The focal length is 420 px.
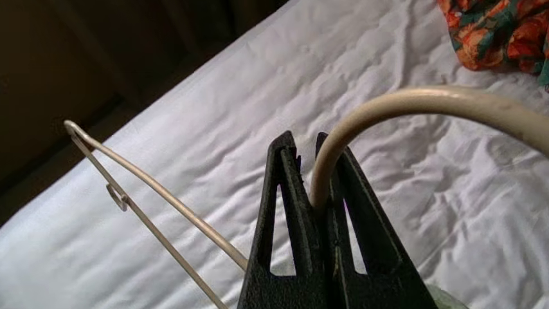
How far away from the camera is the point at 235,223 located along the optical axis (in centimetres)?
68.2

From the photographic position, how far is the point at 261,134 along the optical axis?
75.7cm

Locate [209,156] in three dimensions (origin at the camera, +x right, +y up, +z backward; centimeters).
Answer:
(-11.8, -0.5, -75.2)

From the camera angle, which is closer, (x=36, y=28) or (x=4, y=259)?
(x=4, y=259)

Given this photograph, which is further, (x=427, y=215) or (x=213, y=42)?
(x=213, y=42)

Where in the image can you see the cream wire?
(443,106)

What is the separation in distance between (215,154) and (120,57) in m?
0.986

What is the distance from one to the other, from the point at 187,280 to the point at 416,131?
45.3 centimetres

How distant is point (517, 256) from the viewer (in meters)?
0.576

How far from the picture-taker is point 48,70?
1430 millimetres

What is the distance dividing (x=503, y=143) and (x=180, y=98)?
591mm

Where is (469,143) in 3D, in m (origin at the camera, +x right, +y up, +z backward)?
(0.322, 0.018, -0.677)

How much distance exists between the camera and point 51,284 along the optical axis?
67.9cm

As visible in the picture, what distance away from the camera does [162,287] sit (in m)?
0.646

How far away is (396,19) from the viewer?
831 mm

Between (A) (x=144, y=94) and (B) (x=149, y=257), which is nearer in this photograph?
(B) (x=149, y=257)

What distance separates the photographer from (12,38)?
1.301 metres

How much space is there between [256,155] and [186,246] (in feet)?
0.647
